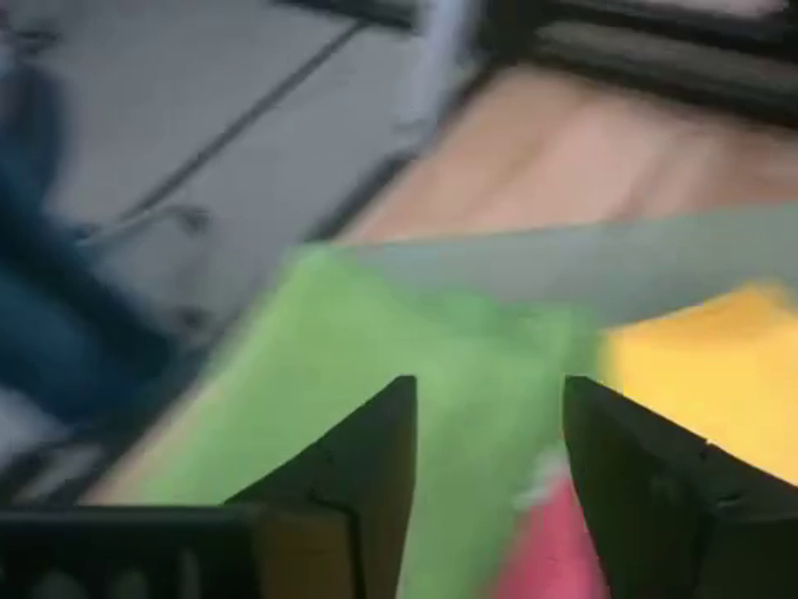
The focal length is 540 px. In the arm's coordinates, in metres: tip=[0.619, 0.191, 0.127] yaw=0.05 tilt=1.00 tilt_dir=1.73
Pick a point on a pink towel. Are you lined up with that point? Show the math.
Pink towel: at (546, 549)
Where the gripper would land, going straight down: (518, 534)
Error right in the picture ~ 0.010 m
Error up in the picture ~ -0.006 m
Picture right, in the arm's axes = (cos(yaw), sin(yaw)) = (cos(0.05), sin(0.05)) = (0.999, 0.050)
Picture up, in the arm's axes = (-sin(yaw), cos(yaw)) = (-0.050, 0.999)
Move = error right * picture right + error up * picture up = 0.010 * (0.999, 0.050) + (-0.006) * (-0.050, 0.999) = (0.010, -0.005) m
Goal = tip + move = (0.619, 0.191) + (0.010, -0.005) = (0.629, 0.186) m
Length of the move = sqrt(0.010**2 + (-0.005)**2) = 0.011 m
Lined up (within 0.02 m)? 0.011 < 0.02, so yes
